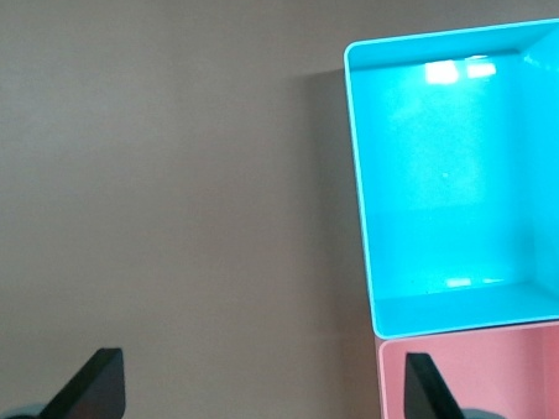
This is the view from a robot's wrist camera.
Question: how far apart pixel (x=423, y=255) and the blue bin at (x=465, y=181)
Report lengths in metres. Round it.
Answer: 0.11

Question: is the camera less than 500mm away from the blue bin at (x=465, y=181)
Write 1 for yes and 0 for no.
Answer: 0

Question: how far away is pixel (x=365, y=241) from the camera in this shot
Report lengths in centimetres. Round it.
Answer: 52

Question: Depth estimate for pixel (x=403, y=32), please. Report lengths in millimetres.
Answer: 580

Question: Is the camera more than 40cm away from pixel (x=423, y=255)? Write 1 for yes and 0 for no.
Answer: 1

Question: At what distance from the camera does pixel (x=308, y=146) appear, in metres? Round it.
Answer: 0.60

